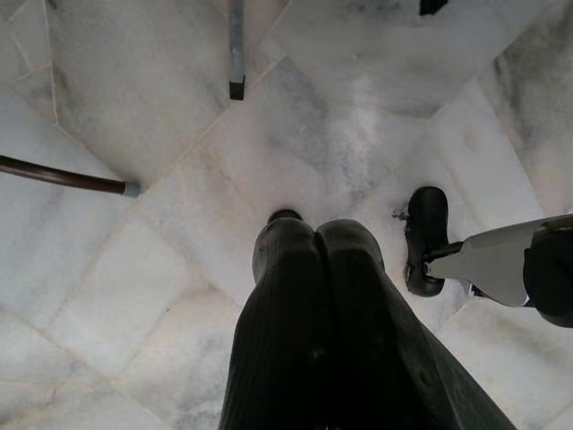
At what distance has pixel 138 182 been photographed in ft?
1.964

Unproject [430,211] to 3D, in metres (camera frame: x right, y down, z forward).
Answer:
(0.236, -0.004, 0.602)

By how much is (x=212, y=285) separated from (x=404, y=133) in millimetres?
416

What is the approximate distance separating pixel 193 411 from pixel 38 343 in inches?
11.41

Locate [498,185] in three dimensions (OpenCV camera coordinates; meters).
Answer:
(0.374, -0.050, 0.642)

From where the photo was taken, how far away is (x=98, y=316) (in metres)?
0.618

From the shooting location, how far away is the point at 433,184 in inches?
24.85

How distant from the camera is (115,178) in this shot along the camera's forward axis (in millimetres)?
596

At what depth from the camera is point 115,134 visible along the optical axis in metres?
0.589

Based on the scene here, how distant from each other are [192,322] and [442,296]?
0.445 m

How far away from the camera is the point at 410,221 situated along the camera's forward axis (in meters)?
0.623

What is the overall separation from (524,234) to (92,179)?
553mm

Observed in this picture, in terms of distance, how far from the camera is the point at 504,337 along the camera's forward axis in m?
0.669

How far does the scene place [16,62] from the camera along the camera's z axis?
56.7 centimetres

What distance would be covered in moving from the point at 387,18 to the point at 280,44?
0.182m

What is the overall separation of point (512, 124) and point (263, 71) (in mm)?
442

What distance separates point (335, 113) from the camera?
0.607 m

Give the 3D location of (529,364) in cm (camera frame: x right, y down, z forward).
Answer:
(45.6, 28.2, 68.1)
